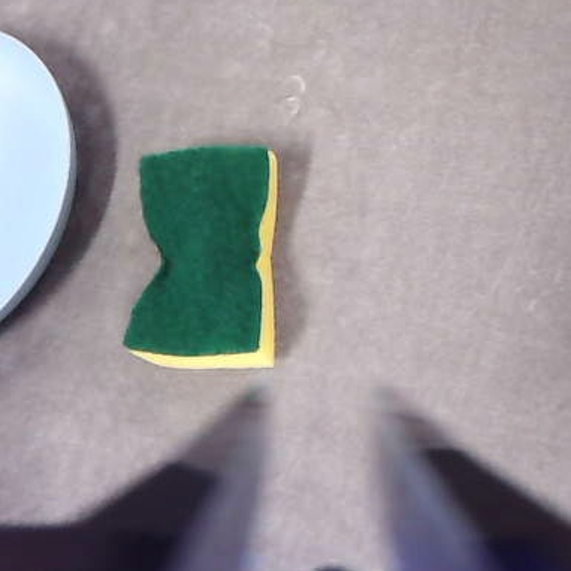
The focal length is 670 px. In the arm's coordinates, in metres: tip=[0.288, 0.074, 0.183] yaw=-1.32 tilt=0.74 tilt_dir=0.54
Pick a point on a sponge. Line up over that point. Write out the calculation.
Sponge: at (201, 314)
Spot straight below the gripper: (416, 452)
Error right in the image ~ -0.088 m
Error up in the image ~ 0.057 m
Image right, in the arm's axes = (cos(yaw), sin(yaw)) = (cos(-1.32), sin(-1.32)) = (0.248, -0.969)
Image up, in the arm's axes = (-sin(yaw), cos(yaw)) = (0.969, 0.248)
Move = error right * image right + error up * image up = -0.088 * (0.248, -0.969) + 0.057 * (0.969, 0.248) = (0.033, 0.099) m
Goal = tip + move = (0.288, 0.074) + (0.033, 0.099) = (0.321, 0.173) m
Length of the move = sqrt(0.033**2 + 0.099**2) = 0.104 m
Lined up before the move (within 0.02 m)? 0.104 >= 0.02, so no
